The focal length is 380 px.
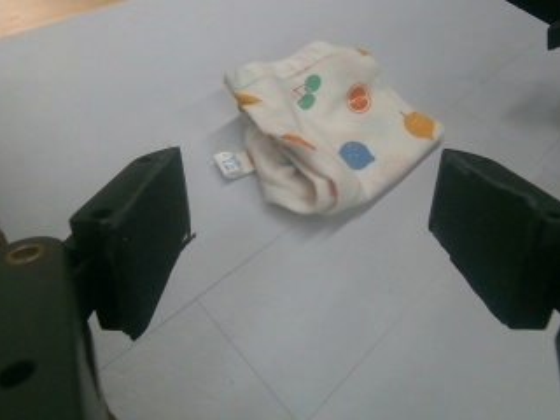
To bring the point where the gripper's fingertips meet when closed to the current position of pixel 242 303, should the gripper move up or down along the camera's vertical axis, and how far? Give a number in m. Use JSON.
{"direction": "down", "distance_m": 0.062}

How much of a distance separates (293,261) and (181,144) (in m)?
0.126

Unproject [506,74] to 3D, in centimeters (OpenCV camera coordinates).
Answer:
(24.5, -14.7, 40.6)

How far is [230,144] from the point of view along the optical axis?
0.299m

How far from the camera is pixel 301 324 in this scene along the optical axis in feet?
0.752

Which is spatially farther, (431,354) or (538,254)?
(431,354)

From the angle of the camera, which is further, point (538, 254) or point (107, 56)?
point (107, 56)

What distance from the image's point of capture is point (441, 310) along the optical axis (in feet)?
0.810

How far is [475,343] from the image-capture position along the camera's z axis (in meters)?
0.238

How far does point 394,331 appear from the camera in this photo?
23.5 centimetres

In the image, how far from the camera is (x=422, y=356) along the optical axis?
22.9 centimetres

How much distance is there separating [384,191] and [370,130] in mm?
56

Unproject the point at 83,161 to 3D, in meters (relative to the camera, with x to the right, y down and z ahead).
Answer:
(-0.141, -0.034, 0.272)

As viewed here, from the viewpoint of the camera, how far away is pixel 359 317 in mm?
237

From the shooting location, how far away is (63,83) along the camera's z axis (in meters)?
0.312

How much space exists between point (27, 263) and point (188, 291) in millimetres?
166

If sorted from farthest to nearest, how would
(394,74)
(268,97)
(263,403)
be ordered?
(394,74), (268,97), (263,403)

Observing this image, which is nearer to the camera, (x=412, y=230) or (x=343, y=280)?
(x=343, y=280)

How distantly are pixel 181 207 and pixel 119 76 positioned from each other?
265 mm

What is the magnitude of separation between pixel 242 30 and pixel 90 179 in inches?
8.61

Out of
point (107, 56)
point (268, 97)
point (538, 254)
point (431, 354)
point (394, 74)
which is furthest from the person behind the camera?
point (394, 74)

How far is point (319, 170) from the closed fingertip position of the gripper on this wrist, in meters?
0.150

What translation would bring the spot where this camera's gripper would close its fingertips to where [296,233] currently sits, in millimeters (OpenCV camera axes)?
(6, 21, 155)

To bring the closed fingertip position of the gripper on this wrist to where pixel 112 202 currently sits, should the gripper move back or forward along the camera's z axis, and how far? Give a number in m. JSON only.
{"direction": "back", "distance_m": 0.026}

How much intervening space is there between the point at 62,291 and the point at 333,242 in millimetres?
212

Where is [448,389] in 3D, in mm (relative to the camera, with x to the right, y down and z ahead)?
(99, 105, 221)

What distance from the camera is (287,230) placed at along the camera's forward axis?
0.866ft
